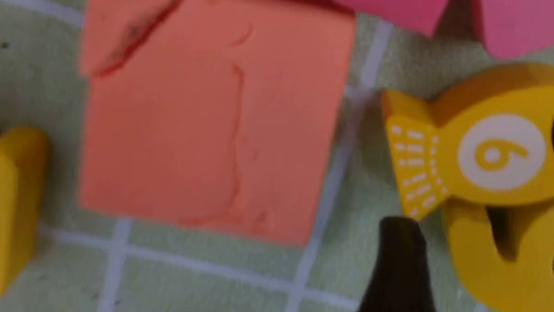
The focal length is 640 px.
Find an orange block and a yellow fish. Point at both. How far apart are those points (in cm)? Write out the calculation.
Orange block: at (210, 121), depth ≈ 8.3 cm
Yellow fish: at (505, 152), depth ≈ 10.9 cm
Gap in the image plane ≈ 4.6 cm
Depth gap = 10.9 - 8.3 = 2.6 cm
Straight-line distance = √(gap in the image plane² + depth gap²) = √(4.6² + 2.6²) = 5.3 cm
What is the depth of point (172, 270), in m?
0.135
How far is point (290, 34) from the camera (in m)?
0.078
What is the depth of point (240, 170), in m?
0.085
